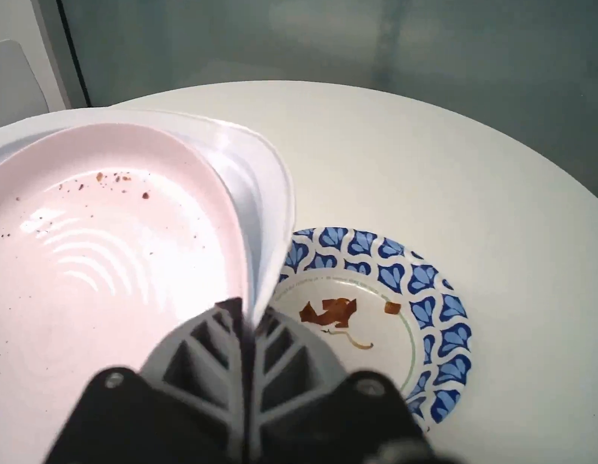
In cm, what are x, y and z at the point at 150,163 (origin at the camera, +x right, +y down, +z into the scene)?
(-6.6, -3.1, 15.7)

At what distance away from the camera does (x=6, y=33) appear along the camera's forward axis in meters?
0.92

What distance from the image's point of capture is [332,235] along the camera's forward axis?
332 mm

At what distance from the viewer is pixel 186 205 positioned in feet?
0.49

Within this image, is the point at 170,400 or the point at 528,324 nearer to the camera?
the point at 170,400

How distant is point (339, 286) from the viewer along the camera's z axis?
0.34 meters

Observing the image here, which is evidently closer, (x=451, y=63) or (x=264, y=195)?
(x=264, y=195)

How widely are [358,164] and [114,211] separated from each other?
37.2cm

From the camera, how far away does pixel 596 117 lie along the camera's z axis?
1.929ft

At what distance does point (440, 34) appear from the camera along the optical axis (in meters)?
0.62

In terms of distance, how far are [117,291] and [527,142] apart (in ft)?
2.50

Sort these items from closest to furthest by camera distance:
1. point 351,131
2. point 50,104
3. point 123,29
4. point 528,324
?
point 528,324 < point 351,131 < point 123,29 < point 50,104

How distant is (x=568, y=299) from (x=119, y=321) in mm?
393

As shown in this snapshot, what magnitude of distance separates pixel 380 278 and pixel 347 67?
540mm

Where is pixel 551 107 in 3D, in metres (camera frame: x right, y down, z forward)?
(0.447, -0.211, 0.616)

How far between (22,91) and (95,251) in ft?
3.21

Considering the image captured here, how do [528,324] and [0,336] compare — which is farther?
[528,324]

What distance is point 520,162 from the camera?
19.83 inches

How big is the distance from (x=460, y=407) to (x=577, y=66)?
0.59 m

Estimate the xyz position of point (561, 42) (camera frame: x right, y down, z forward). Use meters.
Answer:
(0.431, -0.294, 0.539)

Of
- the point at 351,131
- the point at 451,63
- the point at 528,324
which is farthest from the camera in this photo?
the point at 451,63

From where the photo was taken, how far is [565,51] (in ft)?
1.79

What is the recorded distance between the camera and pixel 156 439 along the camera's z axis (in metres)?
0.06
